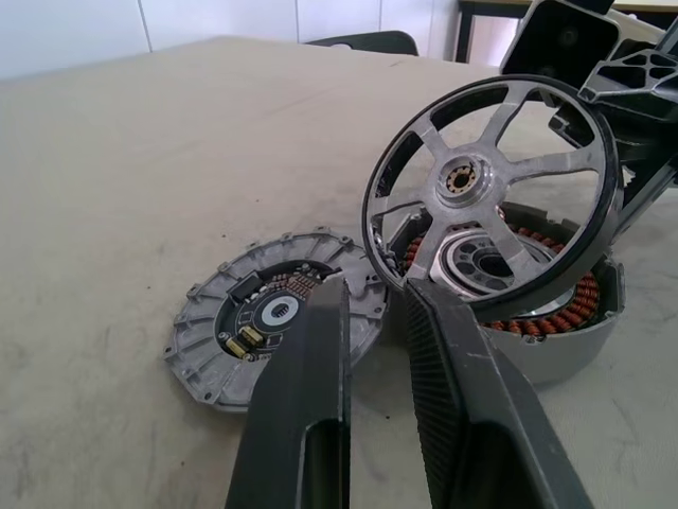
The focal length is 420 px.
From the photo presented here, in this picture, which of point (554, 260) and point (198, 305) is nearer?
point (554, 260)

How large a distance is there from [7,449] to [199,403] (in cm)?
6.4

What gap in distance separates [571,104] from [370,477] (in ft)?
0.429

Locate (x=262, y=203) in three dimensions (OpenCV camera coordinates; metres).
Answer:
(-0.050, -0.036, 0.273)

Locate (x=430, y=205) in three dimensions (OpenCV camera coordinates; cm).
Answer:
(3.2, -1.8, 14.4)

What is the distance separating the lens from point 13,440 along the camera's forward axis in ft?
0.467

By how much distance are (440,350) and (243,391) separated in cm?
8.9

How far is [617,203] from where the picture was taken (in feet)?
0.370

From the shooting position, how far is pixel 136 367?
164 mm

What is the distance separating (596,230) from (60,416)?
0.611ft

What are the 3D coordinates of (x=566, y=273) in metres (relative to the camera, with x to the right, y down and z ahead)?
(0.063, 0.004, 0.115)

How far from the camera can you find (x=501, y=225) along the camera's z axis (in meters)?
0.130

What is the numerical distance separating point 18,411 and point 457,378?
169 millimetres

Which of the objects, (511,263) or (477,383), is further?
(511,263)

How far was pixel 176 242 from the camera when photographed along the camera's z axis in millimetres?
238

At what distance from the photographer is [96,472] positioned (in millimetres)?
130

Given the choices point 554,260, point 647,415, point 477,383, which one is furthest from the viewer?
point 647,415

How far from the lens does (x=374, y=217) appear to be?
0.543 feet

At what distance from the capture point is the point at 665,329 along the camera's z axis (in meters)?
0.178

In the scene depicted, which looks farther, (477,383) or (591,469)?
(591,469)

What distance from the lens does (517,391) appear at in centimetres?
6.2

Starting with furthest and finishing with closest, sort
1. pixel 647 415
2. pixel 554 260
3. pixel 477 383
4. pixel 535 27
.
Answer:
pixel 535 27, pixel 647 415, pixel 554 260, pixel 477 383
